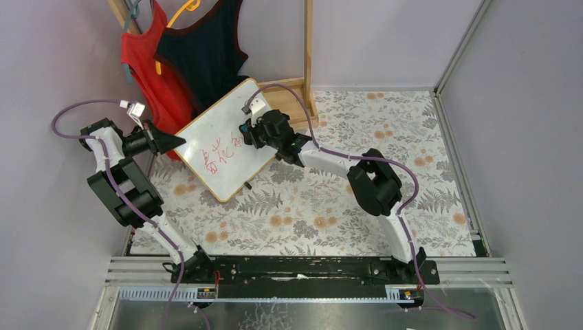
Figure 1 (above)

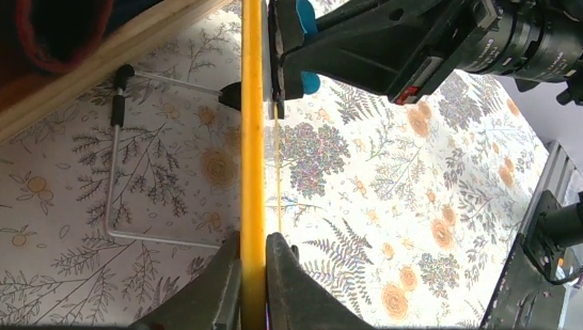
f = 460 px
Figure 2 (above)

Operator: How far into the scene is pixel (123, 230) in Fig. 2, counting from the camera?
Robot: 33.8 centimeters
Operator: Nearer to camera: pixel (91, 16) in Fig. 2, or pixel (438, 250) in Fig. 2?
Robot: Pixel (91, 16) in Fig. 2
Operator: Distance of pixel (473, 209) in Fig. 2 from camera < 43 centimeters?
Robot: No
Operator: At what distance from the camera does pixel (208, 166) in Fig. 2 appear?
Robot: 41.2 centimeters
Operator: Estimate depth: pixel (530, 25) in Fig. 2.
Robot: 30.8 centimeters
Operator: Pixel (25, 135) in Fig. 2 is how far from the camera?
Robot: 32.2 centimeters
